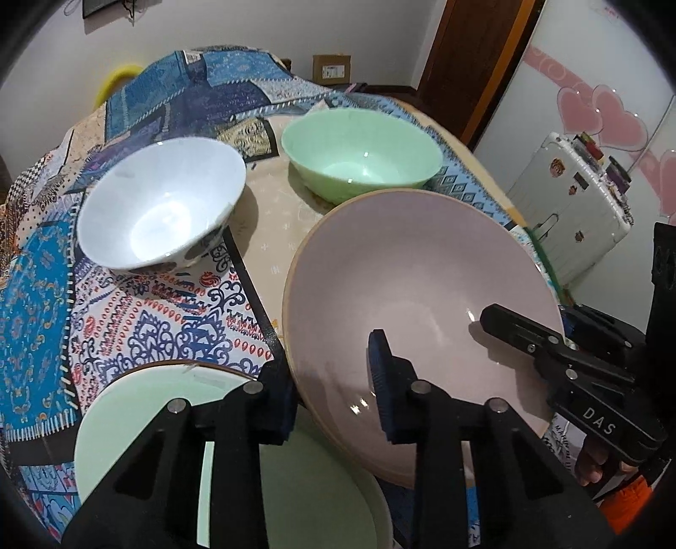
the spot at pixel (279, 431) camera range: 62 millimeters
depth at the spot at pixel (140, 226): 174 millimeters
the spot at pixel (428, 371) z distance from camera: 135 millimeters
